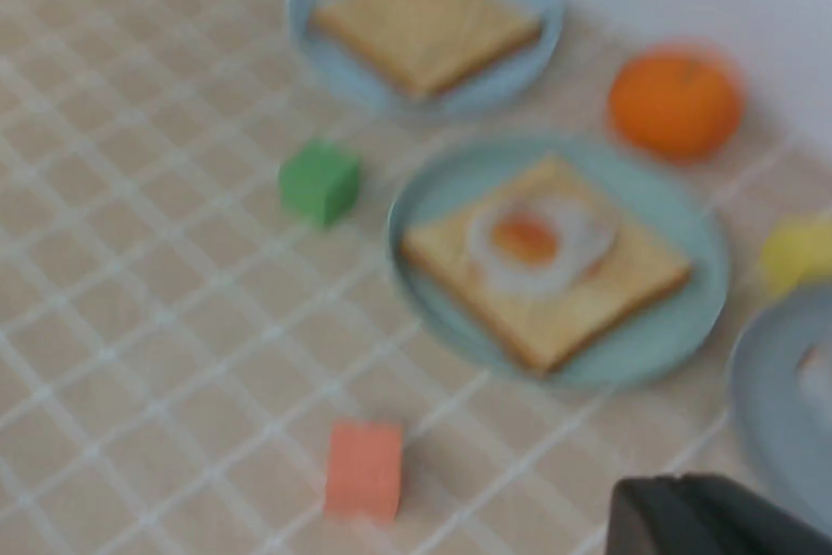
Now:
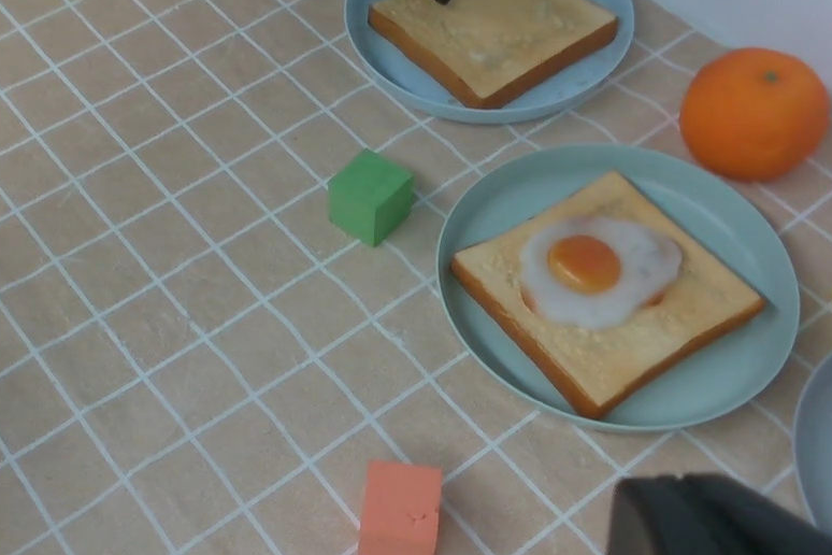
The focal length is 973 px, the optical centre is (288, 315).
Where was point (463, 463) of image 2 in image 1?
[422, 421]
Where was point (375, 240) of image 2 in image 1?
[326, 220]
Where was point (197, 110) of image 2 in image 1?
[149, 102]
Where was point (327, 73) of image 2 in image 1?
[272, 67]
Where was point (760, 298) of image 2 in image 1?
[691, 264]
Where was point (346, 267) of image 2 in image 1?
[300, 246]
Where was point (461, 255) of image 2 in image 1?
[410, 233]
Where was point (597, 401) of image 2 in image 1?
[544, 361]
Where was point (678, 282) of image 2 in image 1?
[614, 251]
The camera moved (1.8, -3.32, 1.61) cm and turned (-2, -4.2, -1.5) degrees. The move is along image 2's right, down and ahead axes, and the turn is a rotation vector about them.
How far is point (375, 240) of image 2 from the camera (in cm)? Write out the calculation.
Same point in image 1: (326, 220)
Lens distortion: small
Corrected for the turn = (326, 220) rotated by (2, 4.2, 1.5) degrees = (401, 187)
Disparity in y = 187 − 240 = -53 px
Pixels from centre = 187 − 315 = -128 px
Depth = (focal length × move down − pixels from centre × move ahead) / disparity = (973 × (-3.32) − (-128) × 1.61) / (-53) = (-3230.36 − (-206.08)) / (-53) = -3024.28 / (-53) = 57.1 cm
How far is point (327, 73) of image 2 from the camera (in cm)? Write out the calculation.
Same point in image 1: (272, 67)
Lens distortion: small
Corrected for the turn = (272, 67) rotated by (2, 4.2, 1.5) degrees = (351, 31)
Disparity in y = 31 − 73 = -42 px
Pixels from centre = 31 − 315 = -284 px
Depth = (focal length × move down − pixels from centre × move ahead) / disparity = (973 × (-3.32) − (-284) × 1.61) / (-42) = (-3230.36 − (-457.24)) / (-42) = -2773.12 / (-42) = 66.0 cm
